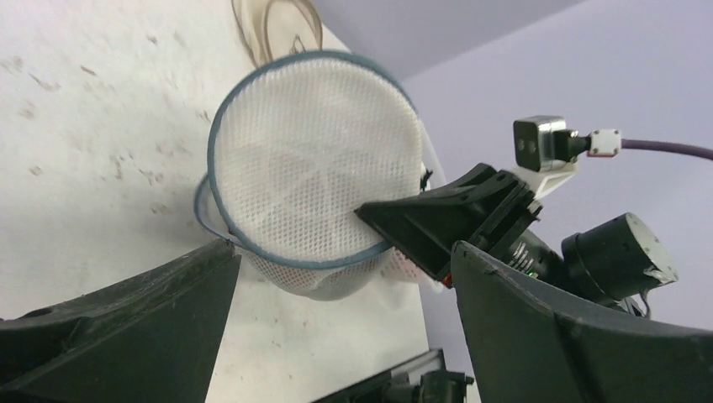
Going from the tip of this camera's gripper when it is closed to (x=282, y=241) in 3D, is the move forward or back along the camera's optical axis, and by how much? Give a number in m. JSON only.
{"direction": "forward", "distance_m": 0.118}

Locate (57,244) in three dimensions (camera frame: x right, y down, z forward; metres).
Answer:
(-0.230, 0.030, 0.279)

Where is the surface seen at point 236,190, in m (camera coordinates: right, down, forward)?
(-0.083, -0.011, 0.255)

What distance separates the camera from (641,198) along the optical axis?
713mm

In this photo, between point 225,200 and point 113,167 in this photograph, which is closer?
point 225,200

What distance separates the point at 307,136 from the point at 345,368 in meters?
0.417

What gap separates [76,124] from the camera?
31.1 centimetres

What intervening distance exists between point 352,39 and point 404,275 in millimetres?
574

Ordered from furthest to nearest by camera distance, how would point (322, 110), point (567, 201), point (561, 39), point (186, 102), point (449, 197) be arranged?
point (561, 39) → point (567, 201) → point (186, 102) → point (449, 197) → point (322, 110)

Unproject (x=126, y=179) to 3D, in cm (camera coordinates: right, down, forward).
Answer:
(-21.3, -2.5, 33.7)

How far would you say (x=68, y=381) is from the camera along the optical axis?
6.4 centimetres

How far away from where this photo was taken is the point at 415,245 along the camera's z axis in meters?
0.283

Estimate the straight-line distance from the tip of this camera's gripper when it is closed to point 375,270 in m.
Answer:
0.168

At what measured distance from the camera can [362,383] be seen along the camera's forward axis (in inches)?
22.54

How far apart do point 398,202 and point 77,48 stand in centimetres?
32.3

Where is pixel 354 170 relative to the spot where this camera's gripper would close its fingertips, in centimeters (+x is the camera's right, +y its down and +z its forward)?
(0.5, -4.3, 12.6)

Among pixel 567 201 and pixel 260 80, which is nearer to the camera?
pixel 260 80

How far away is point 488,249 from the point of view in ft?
0.881

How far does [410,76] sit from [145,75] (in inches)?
31.58

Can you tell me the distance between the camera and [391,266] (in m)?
0.689

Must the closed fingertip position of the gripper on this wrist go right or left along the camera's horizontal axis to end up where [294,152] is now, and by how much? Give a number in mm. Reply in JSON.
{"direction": "left", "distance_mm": 38}

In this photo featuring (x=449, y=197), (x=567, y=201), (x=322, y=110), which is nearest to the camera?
(x=322, y=110)

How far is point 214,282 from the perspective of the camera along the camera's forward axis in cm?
12.5

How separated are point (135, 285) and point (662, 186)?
893mm

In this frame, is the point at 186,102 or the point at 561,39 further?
the point at 561,39

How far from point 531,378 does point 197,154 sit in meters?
0.408

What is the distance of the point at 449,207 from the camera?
274mm
